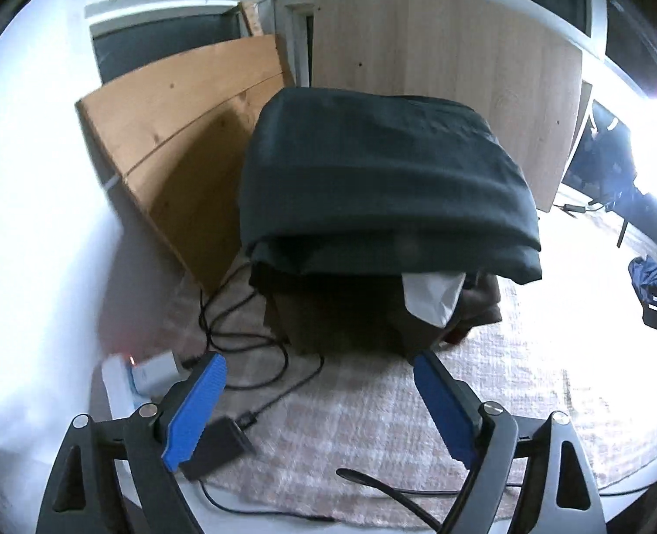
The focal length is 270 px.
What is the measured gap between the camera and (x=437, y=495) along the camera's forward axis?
17.8 centimetres

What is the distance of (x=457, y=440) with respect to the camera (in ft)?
0.210

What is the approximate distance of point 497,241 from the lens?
17.3cm

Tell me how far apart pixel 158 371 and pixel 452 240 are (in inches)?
10.86

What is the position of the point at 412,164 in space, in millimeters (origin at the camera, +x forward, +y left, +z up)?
(191, -65, 80)

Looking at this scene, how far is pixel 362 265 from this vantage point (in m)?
0.178

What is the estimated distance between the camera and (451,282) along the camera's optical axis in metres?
0.184

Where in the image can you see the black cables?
(253, 338)

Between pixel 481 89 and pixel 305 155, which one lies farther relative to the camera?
pixel 481 89

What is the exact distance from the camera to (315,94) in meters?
0.250

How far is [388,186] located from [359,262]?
5.8cm

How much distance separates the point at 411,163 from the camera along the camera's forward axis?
0.626 ft

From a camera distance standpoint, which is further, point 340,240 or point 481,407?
point 340,240

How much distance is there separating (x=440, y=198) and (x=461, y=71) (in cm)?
38.2

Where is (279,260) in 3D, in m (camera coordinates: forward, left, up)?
(0.181, 0.033, 0.004)

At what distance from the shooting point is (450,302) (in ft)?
0.616

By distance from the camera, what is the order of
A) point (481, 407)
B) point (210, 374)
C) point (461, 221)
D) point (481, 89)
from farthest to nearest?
point (481, 89)
point (461, 221)
point (210, 374)
point (481, 407)

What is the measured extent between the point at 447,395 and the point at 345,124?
0.225 m
